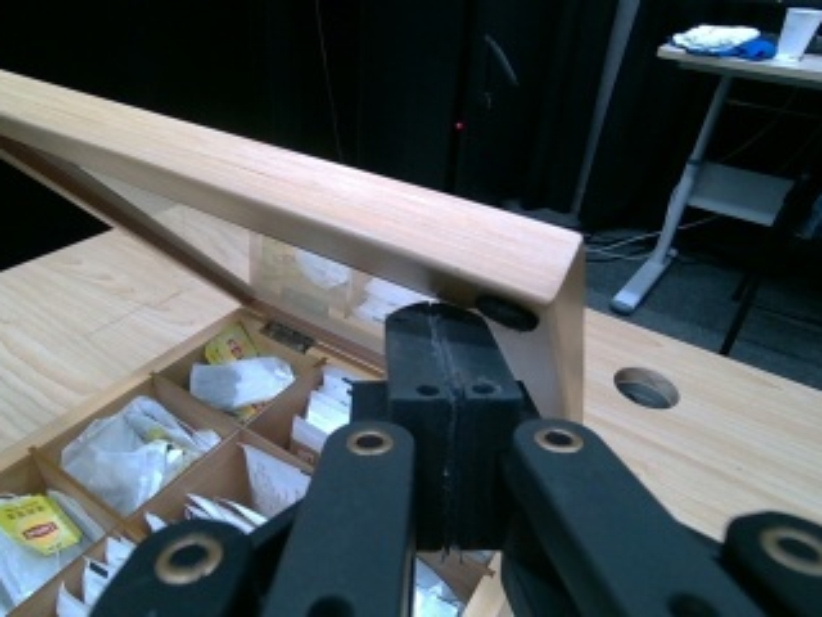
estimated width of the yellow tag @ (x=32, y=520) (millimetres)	21
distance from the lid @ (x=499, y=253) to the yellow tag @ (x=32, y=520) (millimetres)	260
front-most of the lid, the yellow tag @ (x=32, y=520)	lid
